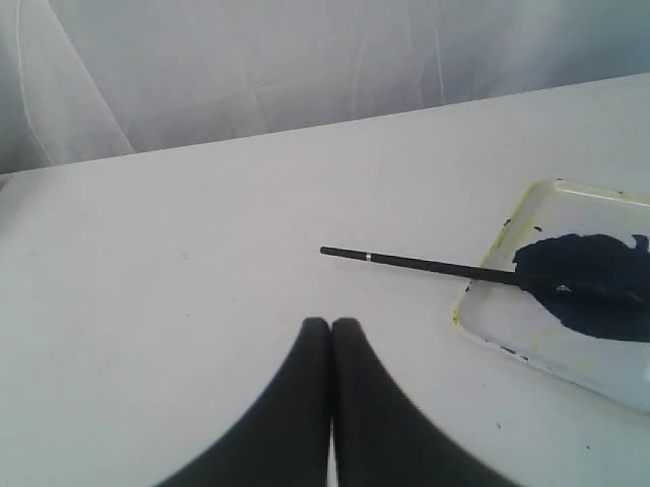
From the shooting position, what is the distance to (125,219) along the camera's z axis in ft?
2.394

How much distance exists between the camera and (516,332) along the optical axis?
0.453 metres

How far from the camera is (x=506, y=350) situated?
43.0cm

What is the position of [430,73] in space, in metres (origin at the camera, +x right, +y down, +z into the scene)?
(0.176, -0.246, 0.838)

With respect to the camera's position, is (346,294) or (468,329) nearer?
(468,329)

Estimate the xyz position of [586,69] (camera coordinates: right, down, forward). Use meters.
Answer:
(0.428, -0.247, 0.825)

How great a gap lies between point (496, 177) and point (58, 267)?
0.583m

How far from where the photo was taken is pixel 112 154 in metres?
0.946

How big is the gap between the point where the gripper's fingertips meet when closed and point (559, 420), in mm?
343

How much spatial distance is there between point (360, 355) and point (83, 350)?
0.529 meters

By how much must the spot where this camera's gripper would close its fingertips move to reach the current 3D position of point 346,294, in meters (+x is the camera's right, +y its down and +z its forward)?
(0.022, 0.047, 0.411)

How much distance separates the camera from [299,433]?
0.235ft

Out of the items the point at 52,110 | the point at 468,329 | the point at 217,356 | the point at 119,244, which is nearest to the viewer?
the point at 468,329

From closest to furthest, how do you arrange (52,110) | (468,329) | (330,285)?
(468,329) → (330,285) → (52,110)

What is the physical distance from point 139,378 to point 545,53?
0.755 meters

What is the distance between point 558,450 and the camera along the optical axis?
369 millimetres

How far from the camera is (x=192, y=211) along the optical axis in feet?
2.342

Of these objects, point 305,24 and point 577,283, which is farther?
point 305,24

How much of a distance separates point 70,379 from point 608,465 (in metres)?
0.482

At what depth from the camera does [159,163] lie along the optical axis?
0.850 metres

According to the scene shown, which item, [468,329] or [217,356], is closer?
[468,329]

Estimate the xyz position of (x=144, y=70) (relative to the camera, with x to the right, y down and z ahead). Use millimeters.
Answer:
(-301, -251, 844)

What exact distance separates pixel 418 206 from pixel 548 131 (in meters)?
0.232

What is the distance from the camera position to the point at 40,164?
37.94 inches

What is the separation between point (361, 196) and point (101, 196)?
1.389 ft

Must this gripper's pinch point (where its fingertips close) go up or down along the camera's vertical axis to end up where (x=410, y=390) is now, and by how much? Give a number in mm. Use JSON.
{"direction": "down", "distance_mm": 113}

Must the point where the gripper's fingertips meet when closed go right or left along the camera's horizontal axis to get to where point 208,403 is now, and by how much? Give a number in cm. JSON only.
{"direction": "left", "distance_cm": 10.7}
